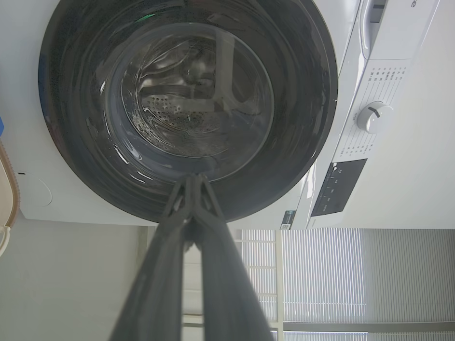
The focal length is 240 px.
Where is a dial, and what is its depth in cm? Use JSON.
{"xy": [372, 117], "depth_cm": 42.8}
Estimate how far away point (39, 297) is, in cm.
74.0
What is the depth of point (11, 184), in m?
0.45
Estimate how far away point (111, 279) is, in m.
1.31
